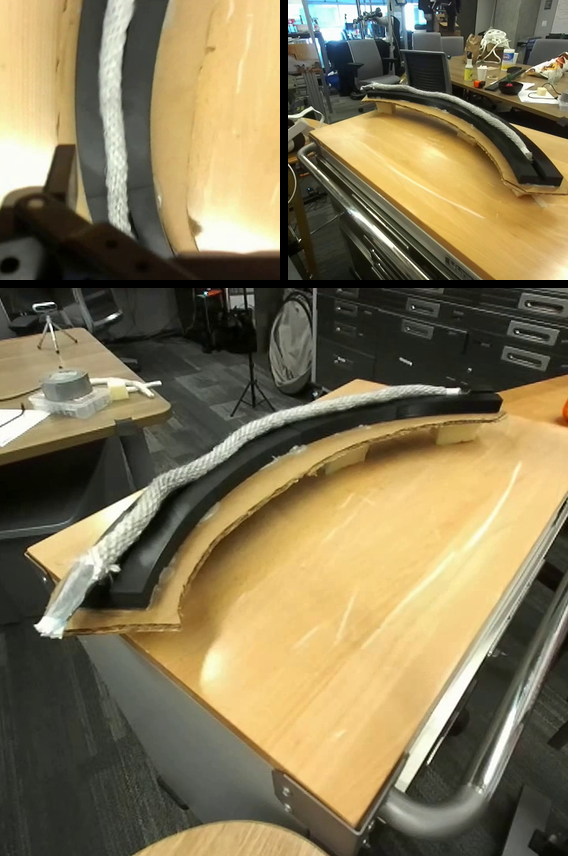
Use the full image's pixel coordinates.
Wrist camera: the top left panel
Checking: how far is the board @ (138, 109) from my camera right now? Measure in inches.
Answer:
About 13.6 in from the camera.
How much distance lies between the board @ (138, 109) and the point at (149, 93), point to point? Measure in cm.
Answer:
1.7 cm
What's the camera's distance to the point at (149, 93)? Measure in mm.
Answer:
Maybe 341 mm.
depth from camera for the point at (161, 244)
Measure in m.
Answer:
About 0.402 m from the camera.
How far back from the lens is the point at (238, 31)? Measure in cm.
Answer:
About 40.5 cm from the camera.
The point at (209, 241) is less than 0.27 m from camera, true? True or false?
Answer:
False.
